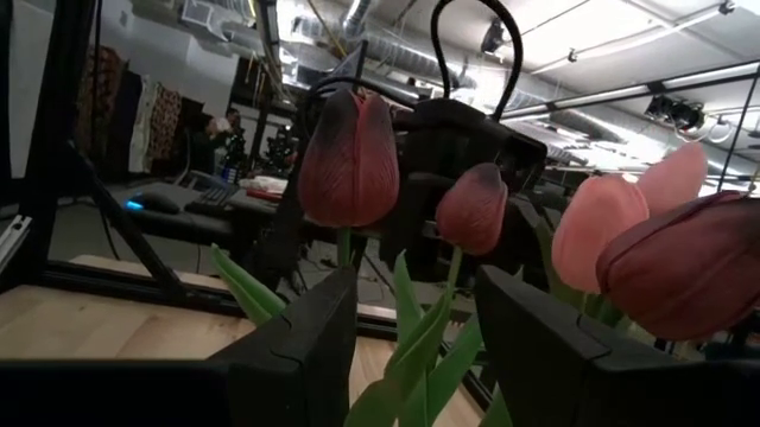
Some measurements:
- From the fingertips, how far forward (along the gripper axis) is the maroon tulip at (473, 203), in cm? Round it. Tell me briefly.
- Something like 10cm.
- State the lateral offset of the maroon tulip at (473, 203) with respect to the gripper tips. Measure in cm. Round it. Tell me briefly.
- 4cm to the right, roughly.
